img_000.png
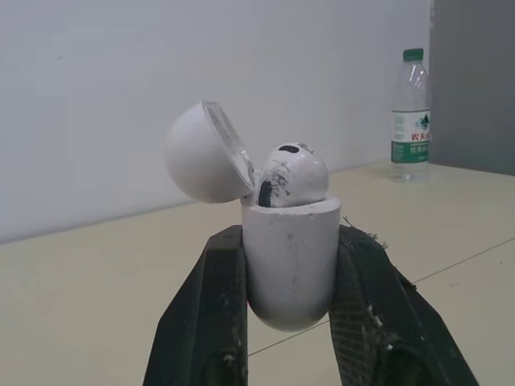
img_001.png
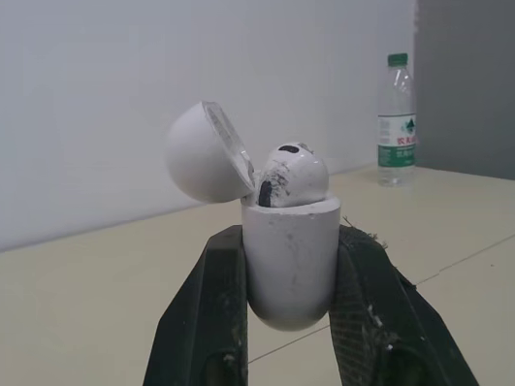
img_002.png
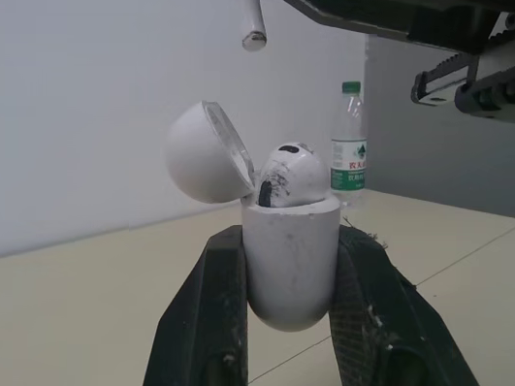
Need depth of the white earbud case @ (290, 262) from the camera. 7.5 centimeters
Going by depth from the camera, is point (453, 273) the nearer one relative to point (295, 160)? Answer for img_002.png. no
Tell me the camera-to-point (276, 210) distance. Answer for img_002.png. 7.4 centimeters
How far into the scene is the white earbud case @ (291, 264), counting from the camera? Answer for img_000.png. 7.4 centimeters
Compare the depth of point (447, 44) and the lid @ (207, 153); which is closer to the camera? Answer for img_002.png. the lid @ (207, 153)
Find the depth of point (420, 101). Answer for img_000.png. 67.1 centimeters
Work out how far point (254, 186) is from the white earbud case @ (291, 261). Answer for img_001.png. 1.6 centimeters
